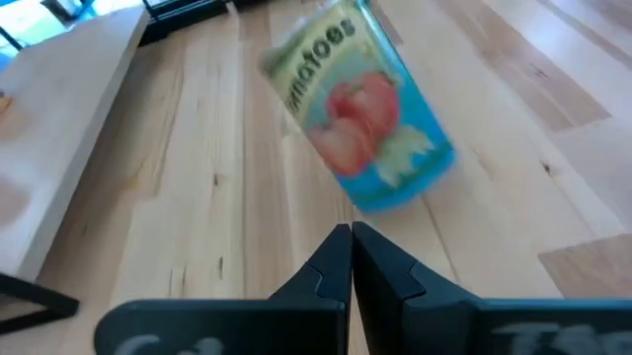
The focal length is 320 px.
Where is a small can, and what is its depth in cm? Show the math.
Location: (337, 73)
Opposite edges: (310, 141), (410, 75)
Size in the image = √((410 − 310)² + (141 − 75)²) = 120 px
Actual size ≈ 6.3 cm
Distance from the camera = focal length × actual size / size in the image = 320 × 6.3 / 120 = 16.8 cm
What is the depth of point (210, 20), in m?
0.464
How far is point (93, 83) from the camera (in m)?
0.325
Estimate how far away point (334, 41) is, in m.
0.152
